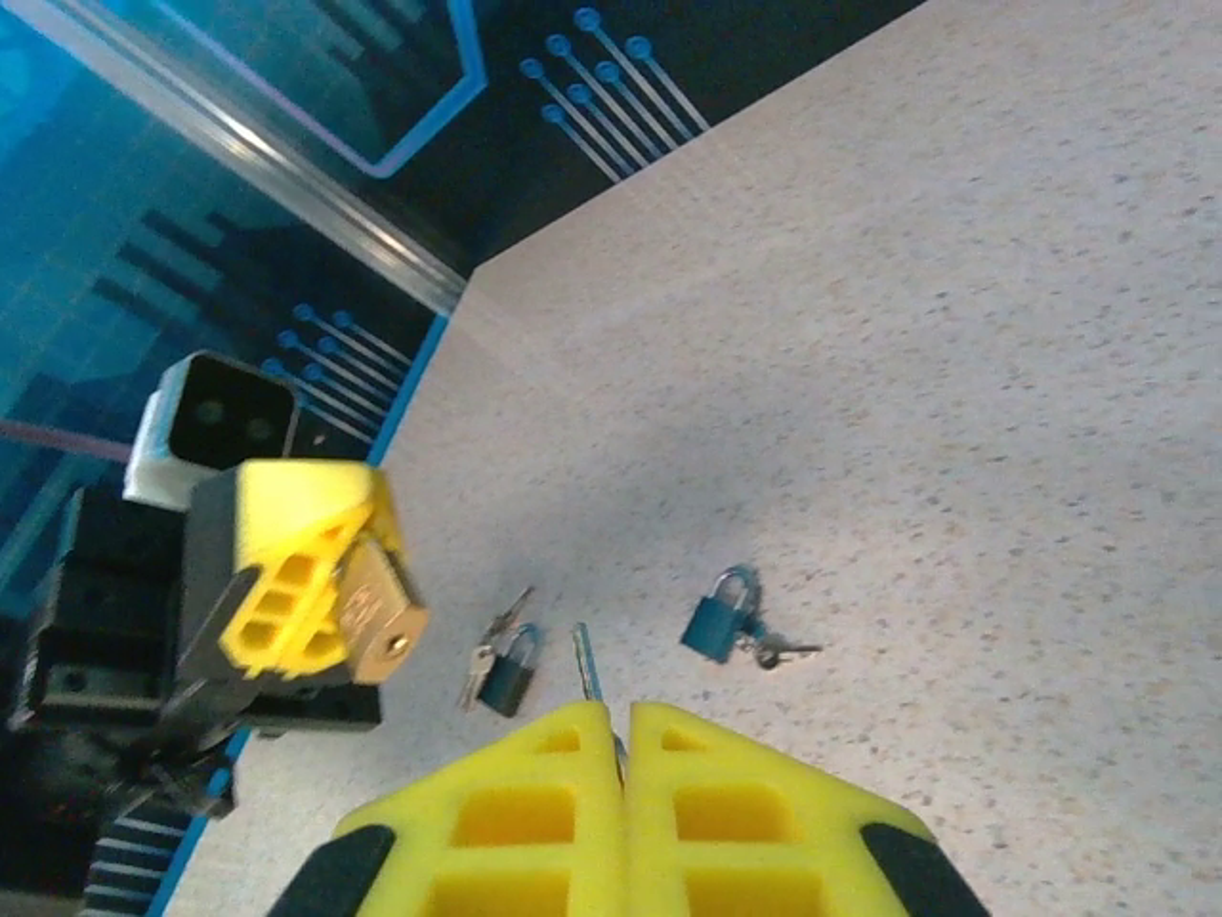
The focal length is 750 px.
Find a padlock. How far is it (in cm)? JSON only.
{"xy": [510, 673], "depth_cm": 41.4}
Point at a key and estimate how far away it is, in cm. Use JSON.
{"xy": [774, 650], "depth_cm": 30.5}
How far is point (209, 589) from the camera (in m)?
0.197
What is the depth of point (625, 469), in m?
0.451
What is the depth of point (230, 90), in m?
0.753
